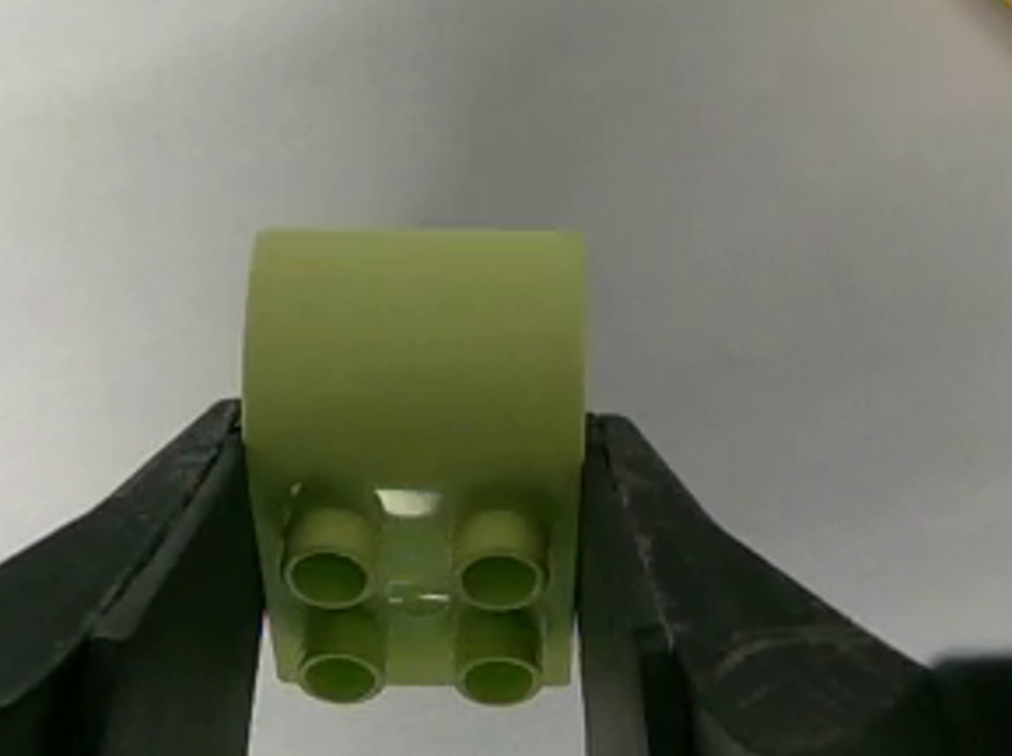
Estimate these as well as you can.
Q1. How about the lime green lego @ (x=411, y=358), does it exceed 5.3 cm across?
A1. no

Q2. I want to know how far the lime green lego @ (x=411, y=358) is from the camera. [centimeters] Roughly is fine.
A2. The lime green lego @ (x=411, y=358) sits about 13 cm away.

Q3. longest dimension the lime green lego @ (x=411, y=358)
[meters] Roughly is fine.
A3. It's 0.05 m long.

